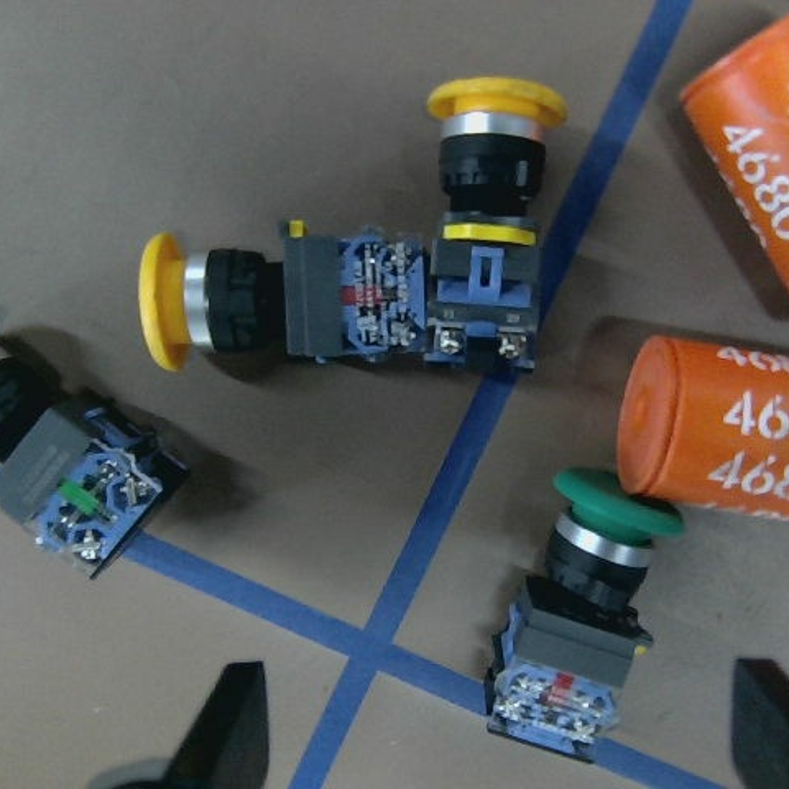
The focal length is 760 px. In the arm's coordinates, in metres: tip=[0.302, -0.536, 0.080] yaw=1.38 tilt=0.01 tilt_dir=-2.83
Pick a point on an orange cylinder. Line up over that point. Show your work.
Orange cylinder: at (778, 436)
Going straight down, the gripper lands at: (485, 555)
Error right in the image ≈ 0.072 m
Error up in the image ≈ 0.044 m
Image right, in the arm's axes = (cos(yaw), sin(yaw)) = (cos(1.38), sin(1.38)) = (0.190, 0.982)
Image up, in the arm's axes = (-sin(yaw), cos(yaw)) = (-0.982, 0.190)
Move = error right × image right + error up × image up = 0.072 × (0.190, 0.982) + 0.044 × (-0.982, 0.190) = (-0.030, 0.079) m
New position = tip + move = (0.302, -0.536) + (-0.030, 0.079) = (0.272, -0.457) m
Distance to move = √((-0.030)² + 0.079²) = 0.085 m
Lined up before moving (within 0.02 m)? 0.085 ≥ 0.02, so no
